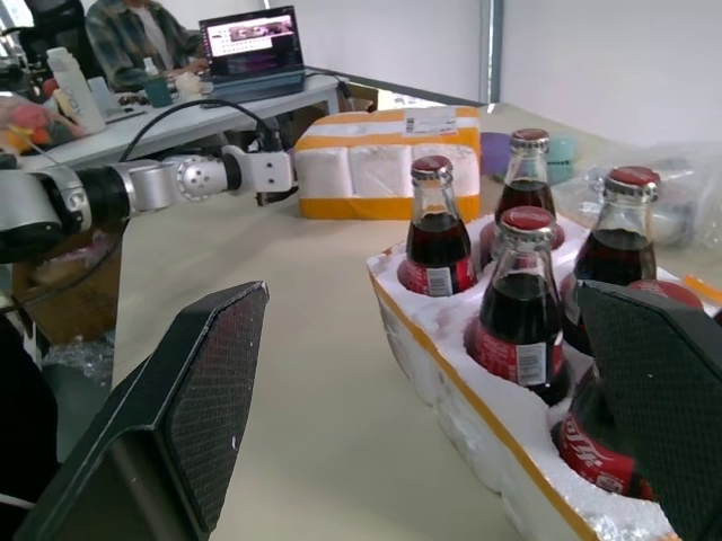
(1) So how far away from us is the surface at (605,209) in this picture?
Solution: 10.3 in
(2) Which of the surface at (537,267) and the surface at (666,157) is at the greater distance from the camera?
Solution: The surface at (666,157)
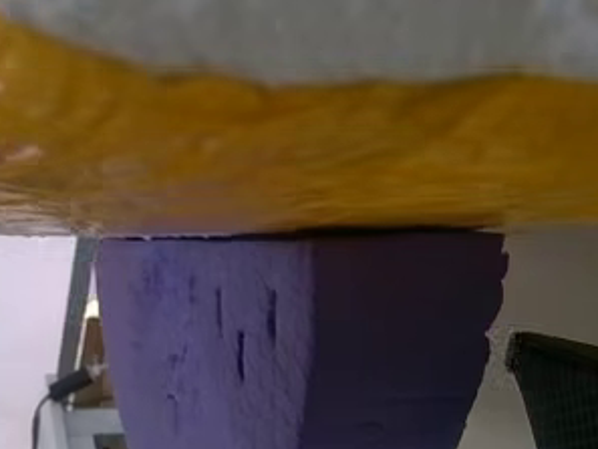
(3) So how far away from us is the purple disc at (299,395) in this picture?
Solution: 3.4 in
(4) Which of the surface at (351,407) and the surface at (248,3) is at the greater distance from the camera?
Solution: The surface at (351,407)
